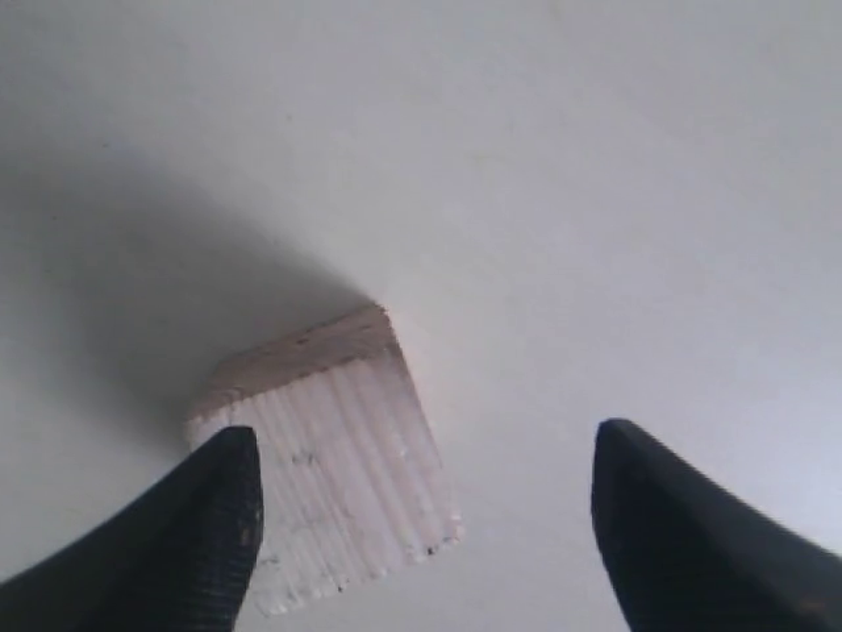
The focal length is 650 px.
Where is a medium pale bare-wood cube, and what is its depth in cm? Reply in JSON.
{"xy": [358, 499], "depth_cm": 14.9}
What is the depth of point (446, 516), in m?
0.151
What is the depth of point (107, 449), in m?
0.188
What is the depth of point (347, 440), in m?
0.146
